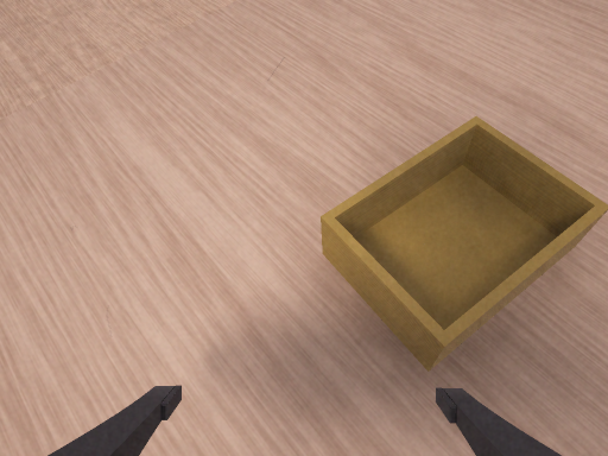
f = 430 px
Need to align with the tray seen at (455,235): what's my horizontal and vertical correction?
For a straight-on approach to the tray seen at (455,235), shift the end effector 7.2 centimeters to the right and 5.4 centimeters up.
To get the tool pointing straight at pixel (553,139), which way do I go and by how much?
Aiming the tool tip at pixel (553,139) without moving forward requires 14.0 centimeters to the right and 10.7 centimeters up.
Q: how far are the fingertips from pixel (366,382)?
Measured at the fingertips, my distance to pixel (366,382) is 3.5 centimeters.
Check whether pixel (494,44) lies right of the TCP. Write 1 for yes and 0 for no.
1
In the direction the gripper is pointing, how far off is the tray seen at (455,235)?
The axial distance from the jaws to the tray seen at (455,235) is 5.9 centimeters.
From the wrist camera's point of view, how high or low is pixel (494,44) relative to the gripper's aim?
Aligning the fingers with pixel (494,44), as seen in the wrist camera, takes a vertical move of 18.1 centimeters up.
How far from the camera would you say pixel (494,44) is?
Seen from the camera, pixel (494,44) lies at a depth of 29.7 centimeters.
